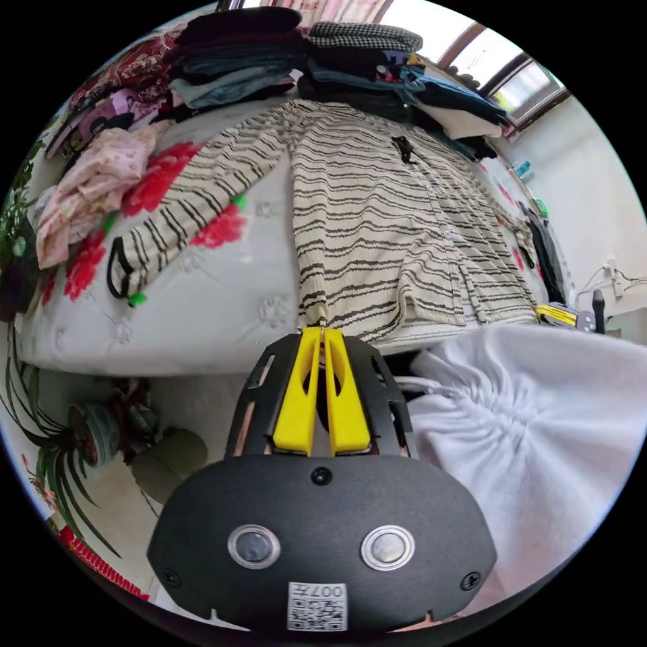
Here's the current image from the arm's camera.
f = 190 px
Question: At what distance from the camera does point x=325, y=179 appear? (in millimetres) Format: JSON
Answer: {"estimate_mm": 231}

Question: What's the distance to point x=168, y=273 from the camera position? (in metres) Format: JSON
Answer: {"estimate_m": 0.165}

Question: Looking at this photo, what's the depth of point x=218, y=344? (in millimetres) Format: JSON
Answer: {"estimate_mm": 175}

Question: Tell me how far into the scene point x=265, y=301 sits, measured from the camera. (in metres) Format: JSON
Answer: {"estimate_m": 0.186}

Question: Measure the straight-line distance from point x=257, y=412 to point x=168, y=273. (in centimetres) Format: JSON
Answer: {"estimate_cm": 20.2}

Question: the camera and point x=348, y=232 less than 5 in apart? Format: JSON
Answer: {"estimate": false}

